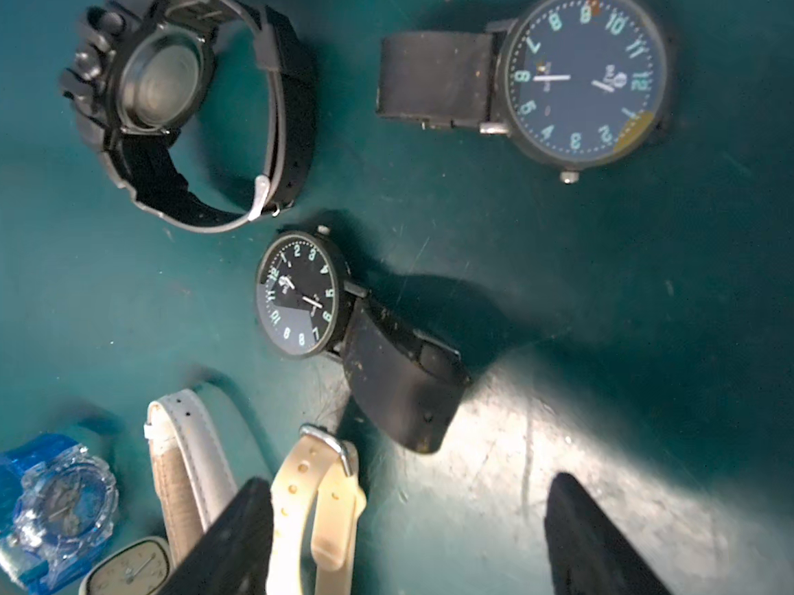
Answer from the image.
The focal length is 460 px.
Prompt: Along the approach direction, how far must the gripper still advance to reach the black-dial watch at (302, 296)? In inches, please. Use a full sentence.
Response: Counting only the direction the gripper points, the black-dial watch at (302, 296) is ahead of the jaw tips by 2.6 in.

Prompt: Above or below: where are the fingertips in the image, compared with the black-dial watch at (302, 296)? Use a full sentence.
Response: In the image, the fingertips are below the black-dial watch at (302, 296).

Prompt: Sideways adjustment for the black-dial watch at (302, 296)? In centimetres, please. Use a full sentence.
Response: The lateral offset of the black-dial watch at (302, 296) from the gripper fingertips is 3.2 cm to the left.

